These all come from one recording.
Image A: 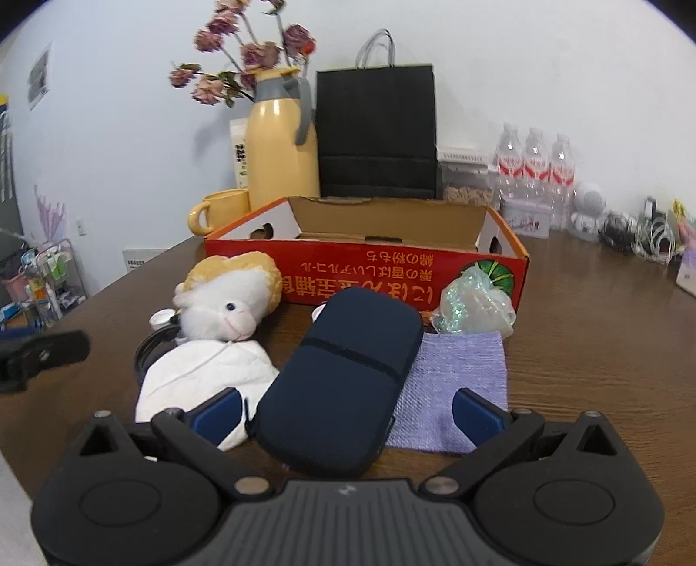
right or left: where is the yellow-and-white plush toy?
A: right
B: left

B

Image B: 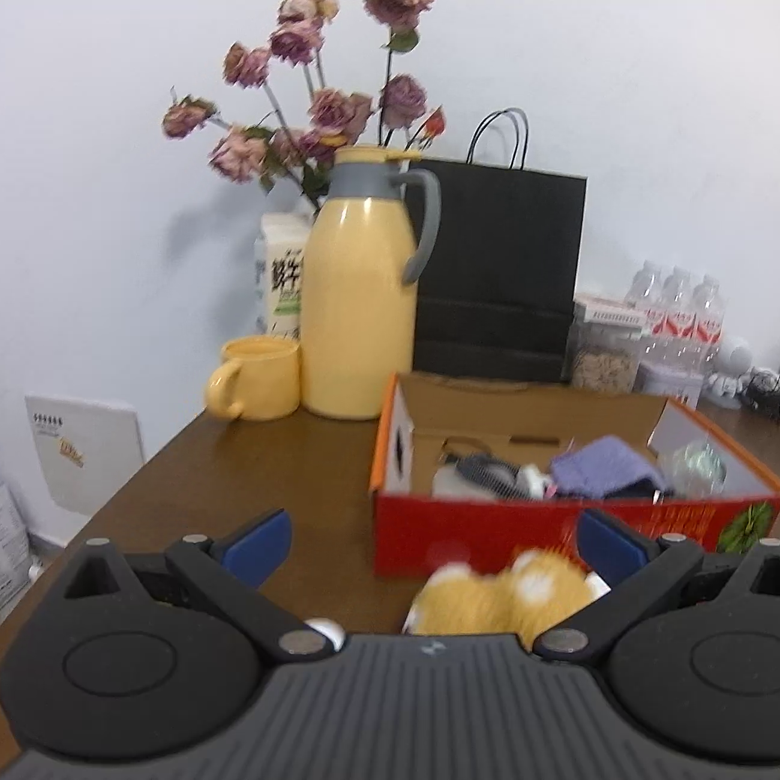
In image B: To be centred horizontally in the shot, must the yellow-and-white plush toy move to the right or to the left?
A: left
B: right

A

